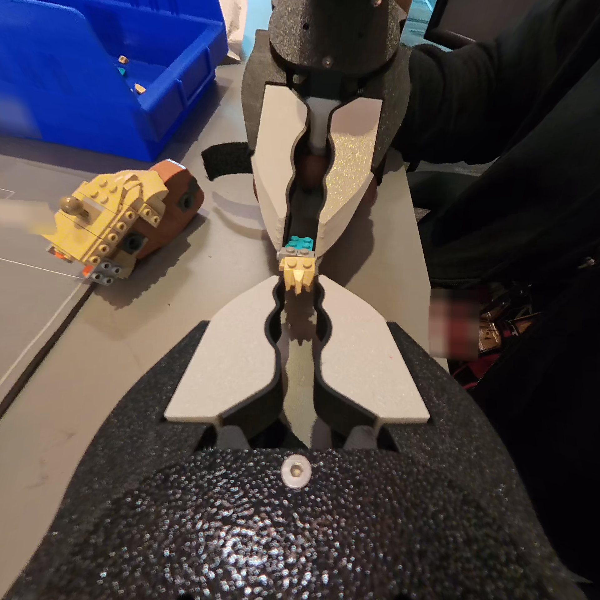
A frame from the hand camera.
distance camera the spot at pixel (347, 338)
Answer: about 3.4 in
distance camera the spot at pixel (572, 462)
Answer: about 6.5 in
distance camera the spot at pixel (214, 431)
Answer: about 2.4 in
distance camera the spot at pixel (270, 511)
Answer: about 1.7 in
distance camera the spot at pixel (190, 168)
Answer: about 9.7 in
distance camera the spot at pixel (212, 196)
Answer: about 9.1 in
